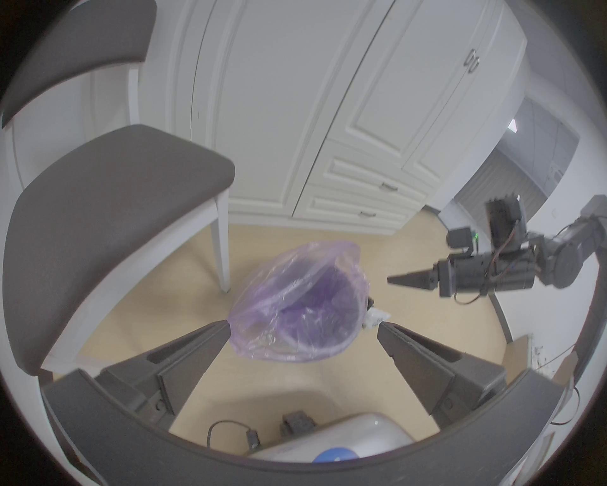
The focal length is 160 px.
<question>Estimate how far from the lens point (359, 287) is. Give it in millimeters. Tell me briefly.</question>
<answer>Around 388 millimeters.</answer>
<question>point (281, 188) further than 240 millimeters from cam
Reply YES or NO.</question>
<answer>YES</answer>
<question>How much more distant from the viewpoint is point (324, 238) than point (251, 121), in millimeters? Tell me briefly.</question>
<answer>Around 468 millimeters deeper.</answer>
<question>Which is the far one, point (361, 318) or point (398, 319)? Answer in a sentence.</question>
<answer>That's point (398, 319).</answer>
